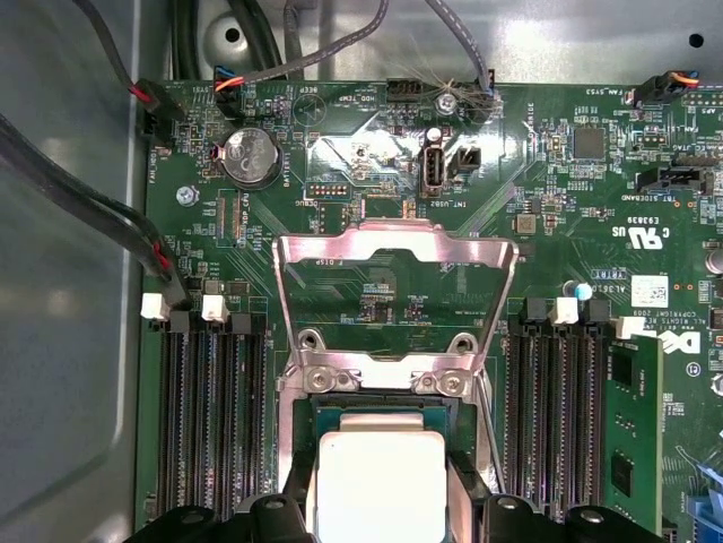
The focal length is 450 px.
Depth-wise, pixel [609, 163] or the cpu cover at [395, 240]: which comes first?
A: the cpu cover at [395, 240]
B: pixel [609, 163]
-> A
In this picture, how far from the camera is pixel [196, 55]?
A: 18.3 cm
B: 31.6 cm
-> A
Depth of pixel [577, 70] from the viewer?
A: 17.7 cm
B: 8.1 cm
-> A
